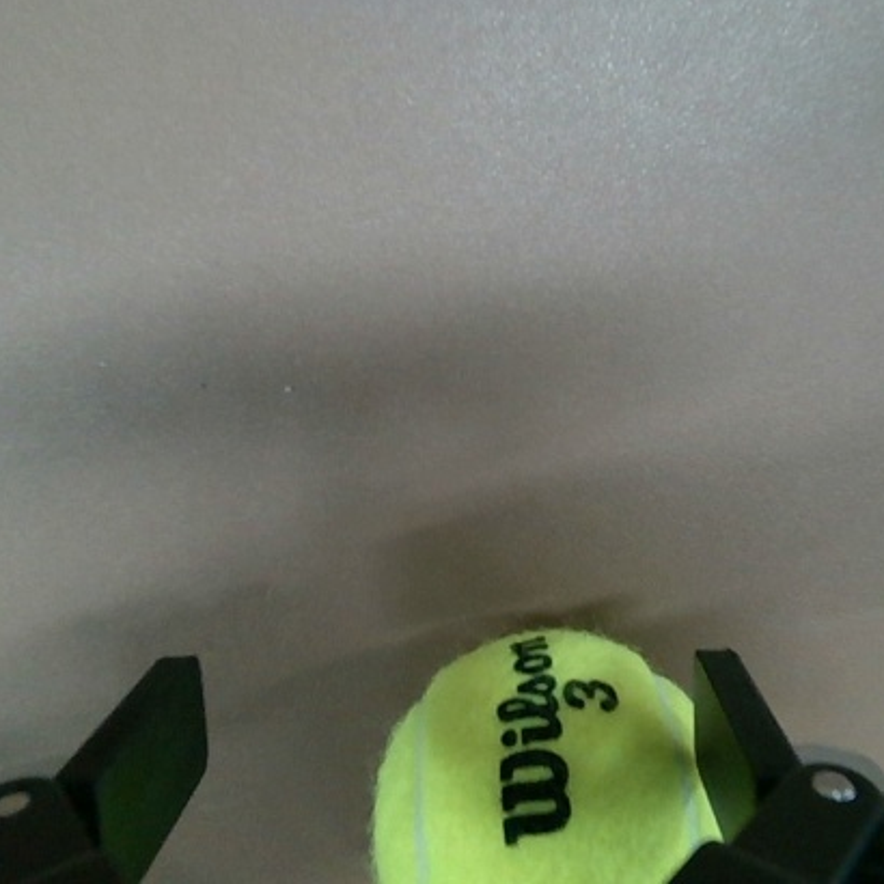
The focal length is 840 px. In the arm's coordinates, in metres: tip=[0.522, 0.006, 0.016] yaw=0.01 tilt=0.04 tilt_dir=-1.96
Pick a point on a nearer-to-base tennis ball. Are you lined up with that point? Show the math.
Nearer-to-base tennis ball: pixel (531, 766)
Where the gripper would land: (450, 673)
Error right in the picture ≈ 0.015 m
Error up in the picture ≈ 0.002 m
Picture right, in the arm's axes = (cos(yaw), sin(yaw)) = (cos(0.01), sin(0.01)) = (1.000, 0.010)
Picture up, in the arm's axes = (-sin(yaw), cos(yaw)) = (-0.010, 1.000)
Move = error right × picture right + error up × picture up = 0.015 × (1.000, 0.010) + 0.002 × (-0.010, 1.000) = (0.015, 0.002) m
Target = tip + move = (0.522, 0.006) + (0.015, 0.002) = (0.537, 0.008) m
Length of the move = √(0.015² + 0.002²) = 0.015 m
Lined up (within 0.02 m)? 0.015 < 0.02, so yes
